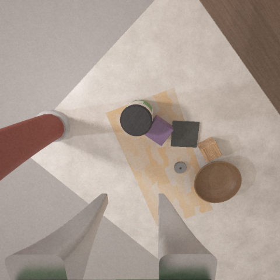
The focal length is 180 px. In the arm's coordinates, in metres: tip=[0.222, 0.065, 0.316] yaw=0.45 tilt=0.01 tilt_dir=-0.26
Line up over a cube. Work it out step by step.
Cube: at (209, 149)
Spot straight below the gripper: (146, 123)
Offset right in the image ≈ 0.169 m
Offset up in the image ≈ -0.089 m
Image right, in the arm's axes = (cos(yaw), sin(yaw)) = (cos(0.45), sin(0.45)) = (0.900, 0.435)
Image up, in the arm's axes = (-sin(yaw), cos(yaw)) = (-0.435, 0.900)
Move = offset right · image right + offset up · image up = 0.169 · (0.900, 0.435) + (-0.089) · (-0.435, 0.900) = (0.191, -0.007) m
New position = tip + move = (0.222, 0.065) + (0.191, -0.007) = (0.413, 0.058) m
Length of the move = √(0.191² + (-0.007)²) = 0.191 m
Lined up to begin with (within 0.02 m)? 0.191 ≥ 0.02, so no
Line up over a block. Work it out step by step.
Block: at (159, 130)
Spot straight below the gripper: (146, 123)
Offset right in the image ≈ 0.030 m
Offset up in the image ≈ -0.034 m
Image right, in the arm's axes = (cos(yaw), sin(yaw)) = (cos(0.45), sin(0.45)) = (0.900, 0.435)
Image up, in the arm's axes = (-sin(yaw), cos(yaw)) = (-0.435, 0.900)
Move = offset right · image right + offset up · image up = 0.030 · (0.900, 0.435) + (-0.034) · (-0.435, 0.900) = (0.042, -0.018) m
New position = tip + move = (0.222, 0.065) + (0.042, -0.018) = (0.264, 0.047) m
Length of the move = √(0.042² + (-0.018)²) = 0.046 m
Lined up to begin with (within 0.02 m)? 0.046 ≥ 0.02, so no
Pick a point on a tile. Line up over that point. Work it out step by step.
Tile: at (185, 133)
Spot straight below the gripper: (146, 123)
Offset right in the image ≈ 0.105 m
Offset up in the image ≈ -0.055 m
Image right, in the arm's axes = (cos(yaw), sin(yaw)) = (cos(0.45), sin(0.45)) = (0.900, 0.435)
Image up, in the arm's axes = (-sin(yaw), cos(yaw)) = (-0.435, 0.900)
Move = offset right · image right + offset up · image up = 0.105 · (0.900, 0.435) + (-0.055) · (-0.435, 0.900) = (0.118, -0.004) m
New position = tip + move = (0.222, 0.065) + (0.118, -0.004) = (0.340, 0.061) m
Length of the move = √(0.118² + (-0.004)²) = 0.118 m
Lined up to begin with (within 0.02 m)? 0.118 ≥ 0.02, so no
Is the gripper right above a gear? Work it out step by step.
Gear: at (179, 165)
Spot straight below the gripper: (146, 123)
Offset right in the image ≈ 0.092 m
Offset up in the image ≈ -0.156 m
Image right, in the arm's axes = (cos(yaw), sin(yaw)) = (cos(0.45), sin(0.45)) = (0.900, 0.435)
Image up, in the arm's axes = (-sin(yaw), cos(yaw)) = (-0.435, 0.900)
Move = offset right · image right + offset up · image up = 0.092 · (0.900, 0.435) + (-0.156) · (-0.435, 0.900) = (0.151, -0.100) m
New position = tip + move = (0.222, 0.065) + (0.151, -0.100) = (0.373, -0.035) m
Length of the move = √(0.151² + (-0.100)²) = 0.181 m
Lined up (within 0.02 m)? 0.181 ≥ 0.02, so no
